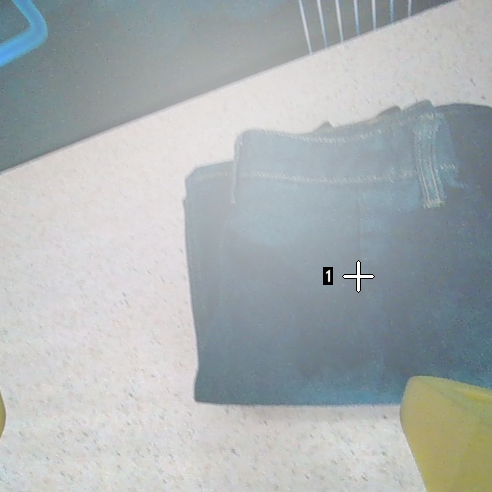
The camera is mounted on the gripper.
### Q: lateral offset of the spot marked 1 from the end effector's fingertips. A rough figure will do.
Right by 11 centimeters

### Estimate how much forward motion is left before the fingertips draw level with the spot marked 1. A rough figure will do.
18 centimeters

